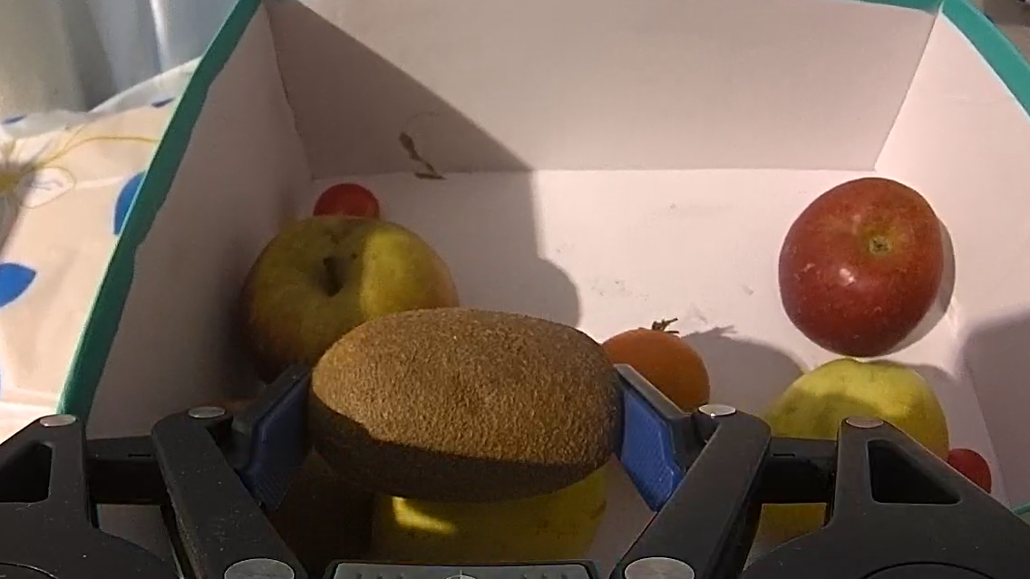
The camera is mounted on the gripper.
What is the longest measurement of the kiwi?
=> Approximately 58mm.
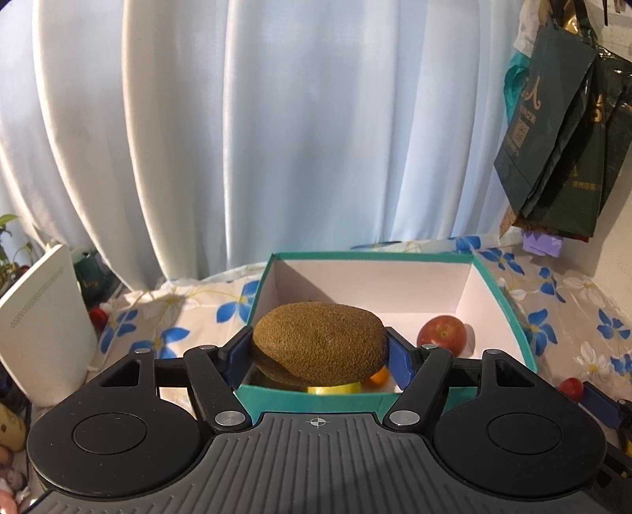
What is the longest measurement of the brown kiwi?
=> Approximately 58mm.
